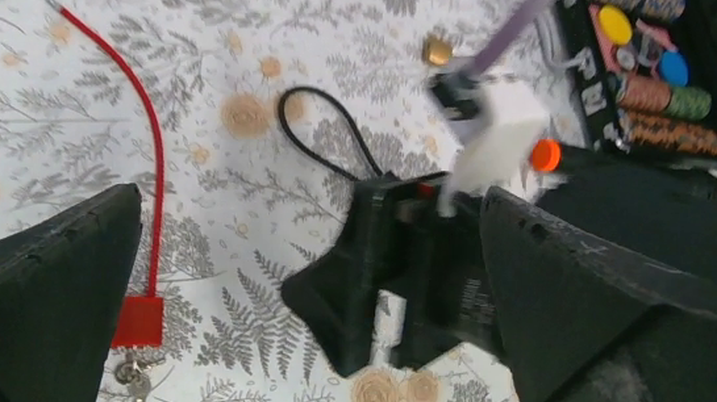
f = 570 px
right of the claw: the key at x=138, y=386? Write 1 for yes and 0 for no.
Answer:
0
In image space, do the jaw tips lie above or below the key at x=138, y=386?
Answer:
above
